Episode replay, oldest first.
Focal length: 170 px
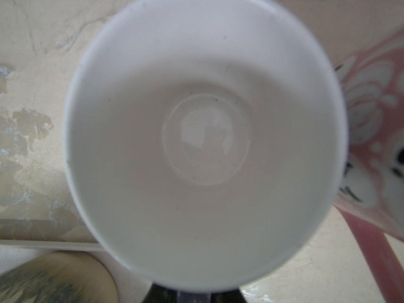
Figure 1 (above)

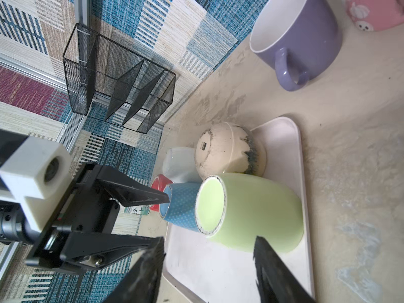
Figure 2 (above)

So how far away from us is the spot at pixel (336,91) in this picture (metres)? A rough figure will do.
Its depth is about 0.20 meters.
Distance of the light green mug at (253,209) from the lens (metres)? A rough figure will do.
Looks like 0.17 meters.
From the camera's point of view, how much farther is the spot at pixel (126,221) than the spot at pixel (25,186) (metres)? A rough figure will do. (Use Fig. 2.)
0.70 meters more distance.
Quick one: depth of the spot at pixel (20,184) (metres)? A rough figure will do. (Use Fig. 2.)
Looks like 0.13 meters.
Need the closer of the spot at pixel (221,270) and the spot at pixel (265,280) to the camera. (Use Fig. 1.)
The spot at pixel (221,270), it seems.
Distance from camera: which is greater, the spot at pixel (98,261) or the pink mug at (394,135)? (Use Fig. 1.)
The spot at pixel (98,261) is the more distant one.
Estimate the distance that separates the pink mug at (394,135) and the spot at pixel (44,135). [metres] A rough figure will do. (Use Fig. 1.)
Estimated: 0.22 meters.
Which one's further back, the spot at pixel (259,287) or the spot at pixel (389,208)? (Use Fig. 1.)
The spot at pixel (259,287), by depth.
